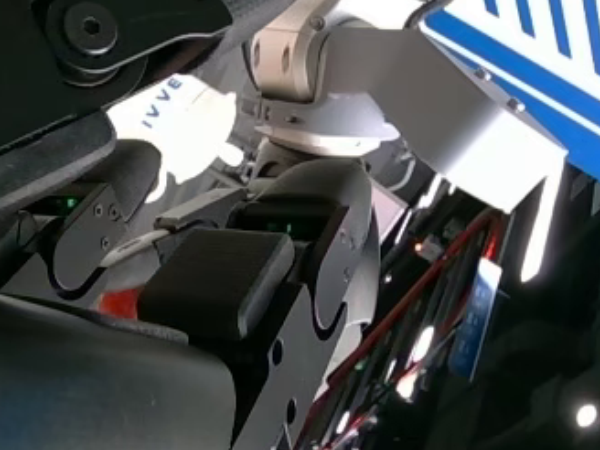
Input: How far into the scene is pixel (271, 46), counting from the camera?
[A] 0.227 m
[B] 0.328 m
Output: [B]
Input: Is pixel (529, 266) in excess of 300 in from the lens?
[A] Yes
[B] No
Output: [B]
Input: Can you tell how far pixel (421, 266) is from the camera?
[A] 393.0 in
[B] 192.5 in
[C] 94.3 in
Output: [B]
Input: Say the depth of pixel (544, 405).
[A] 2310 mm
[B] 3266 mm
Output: [B]
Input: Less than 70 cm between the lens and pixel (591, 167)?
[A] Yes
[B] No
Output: [B]
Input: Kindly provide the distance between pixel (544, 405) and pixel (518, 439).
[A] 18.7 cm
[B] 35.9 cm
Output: [A]
